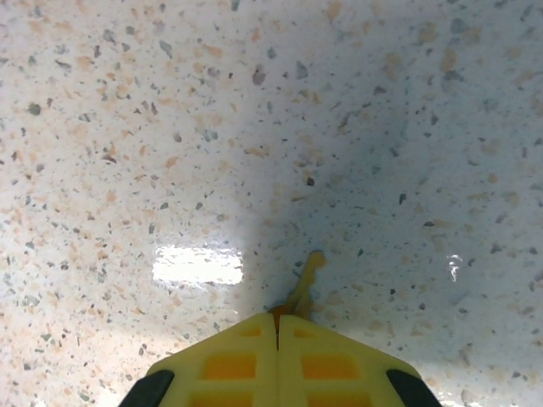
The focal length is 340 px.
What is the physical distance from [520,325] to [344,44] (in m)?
0.08

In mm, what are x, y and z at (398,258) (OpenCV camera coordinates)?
(31, 14, 85)

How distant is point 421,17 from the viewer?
70 millimetres

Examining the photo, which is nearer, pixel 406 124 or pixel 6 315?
pixel 406 124

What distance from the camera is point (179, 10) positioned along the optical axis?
0.258 ft

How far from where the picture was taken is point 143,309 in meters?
0.10

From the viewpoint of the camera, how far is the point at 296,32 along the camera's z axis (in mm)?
75

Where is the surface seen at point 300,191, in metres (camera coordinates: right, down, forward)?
(0.007, -0.003, 0.085)

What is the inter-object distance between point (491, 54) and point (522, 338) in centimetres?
6.8

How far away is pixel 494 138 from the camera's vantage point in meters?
0.07

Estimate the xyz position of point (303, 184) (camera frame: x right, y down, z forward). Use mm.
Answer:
(8, -5, 84)

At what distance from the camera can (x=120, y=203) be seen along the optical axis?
3.75 inches

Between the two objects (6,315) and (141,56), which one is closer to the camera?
(141,56)

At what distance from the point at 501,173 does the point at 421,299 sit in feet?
0.12

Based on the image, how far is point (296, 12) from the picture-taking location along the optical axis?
7.4cm

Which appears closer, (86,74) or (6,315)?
(86,74)

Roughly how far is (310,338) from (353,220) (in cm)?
3.0

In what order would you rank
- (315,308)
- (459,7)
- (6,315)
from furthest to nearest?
(6,315) → (315,308) → (459,7)

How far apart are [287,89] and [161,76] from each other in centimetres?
3.1

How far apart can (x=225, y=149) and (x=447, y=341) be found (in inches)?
2.97

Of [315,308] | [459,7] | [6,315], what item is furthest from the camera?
[6,315]

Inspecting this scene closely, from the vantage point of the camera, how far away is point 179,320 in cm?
10.2

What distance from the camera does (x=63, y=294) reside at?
0.355 ft
